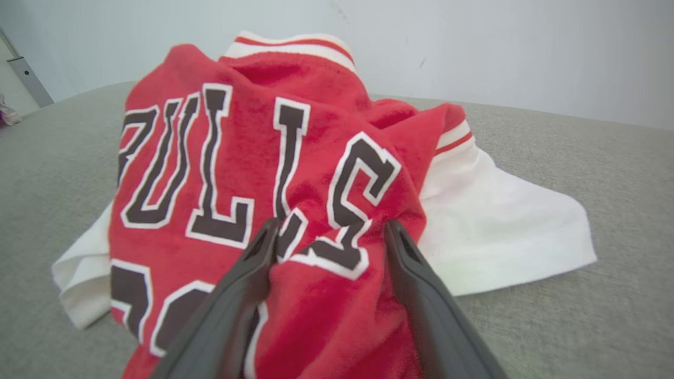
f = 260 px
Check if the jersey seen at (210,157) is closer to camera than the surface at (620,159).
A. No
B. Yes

B

